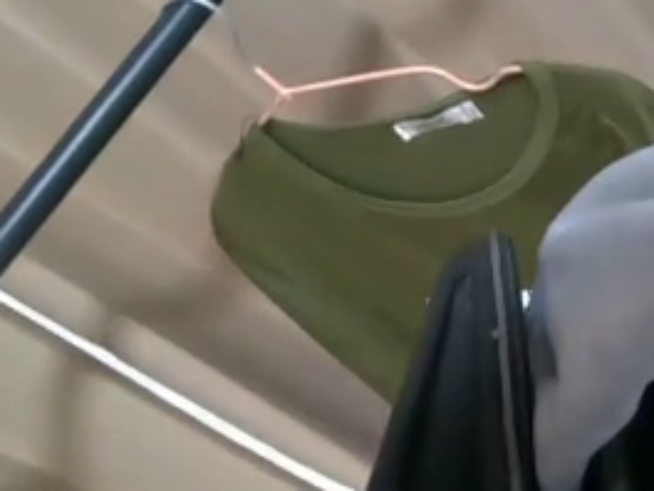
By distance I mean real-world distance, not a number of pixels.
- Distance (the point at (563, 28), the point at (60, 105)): 43.9 cm
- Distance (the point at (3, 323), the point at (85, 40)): 21.1 cm
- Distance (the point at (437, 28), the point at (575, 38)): 14.9 cm
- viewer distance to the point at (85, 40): 60.9 cm
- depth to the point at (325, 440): 79.0 cm
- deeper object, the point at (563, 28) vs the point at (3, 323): The point at (563, 28)
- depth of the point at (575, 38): 75.5 cm
